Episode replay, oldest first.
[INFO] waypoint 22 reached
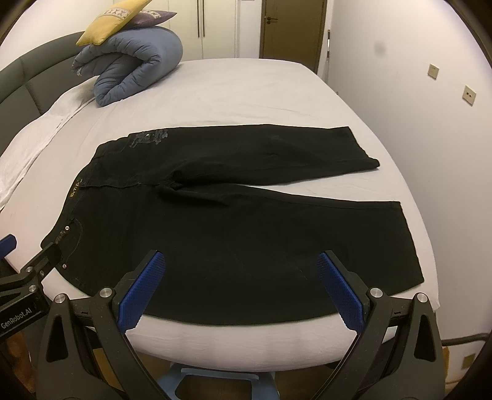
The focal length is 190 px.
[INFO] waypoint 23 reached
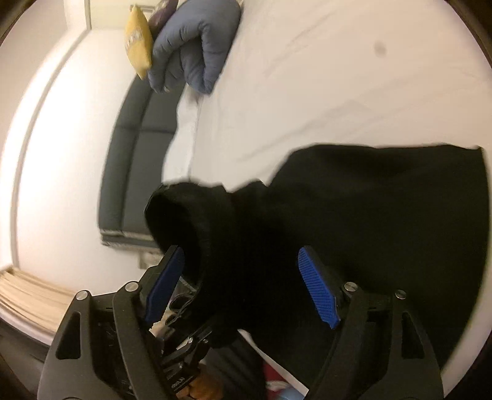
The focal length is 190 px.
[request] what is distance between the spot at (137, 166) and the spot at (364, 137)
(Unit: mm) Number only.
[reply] 1639
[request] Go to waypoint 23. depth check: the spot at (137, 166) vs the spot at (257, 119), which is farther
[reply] spot at (137, 166)
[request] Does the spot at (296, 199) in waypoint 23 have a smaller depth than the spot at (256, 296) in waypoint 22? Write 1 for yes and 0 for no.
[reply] 1
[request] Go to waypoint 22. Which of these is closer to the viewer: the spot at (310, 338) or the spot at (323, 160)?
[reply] spot at (310, 338)
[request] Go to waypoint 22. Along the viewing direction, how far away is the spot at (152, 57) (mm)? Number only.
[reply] 753
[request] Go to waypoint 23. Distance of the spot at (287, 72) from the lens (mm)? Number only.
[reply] 219
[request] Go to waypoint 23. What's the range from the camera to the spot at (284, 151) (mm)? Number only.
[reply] 213
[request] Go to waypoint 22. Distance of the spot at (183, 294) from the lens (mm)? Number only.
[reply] 278
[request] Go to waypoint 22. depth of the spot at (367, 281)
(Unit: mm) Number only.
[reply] 297
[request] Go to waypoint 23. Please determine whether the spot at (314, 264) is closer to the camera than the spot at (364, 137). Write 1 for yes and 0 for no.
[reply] 1
